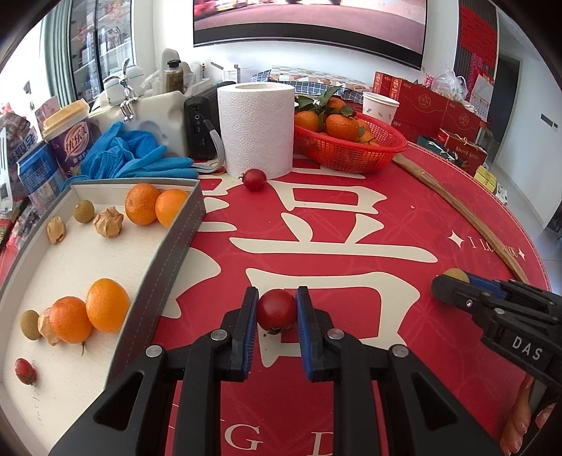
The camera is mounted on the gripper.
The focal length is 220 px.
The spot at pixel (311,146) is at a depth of 9 inches.
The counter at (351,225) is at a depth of 7 inches.
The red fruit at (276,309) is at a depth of 4 inches.
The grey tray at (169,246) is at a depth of 5 inches.
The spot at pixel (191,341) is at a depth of 4 inches.
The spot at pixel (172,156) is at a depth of 10 inches.
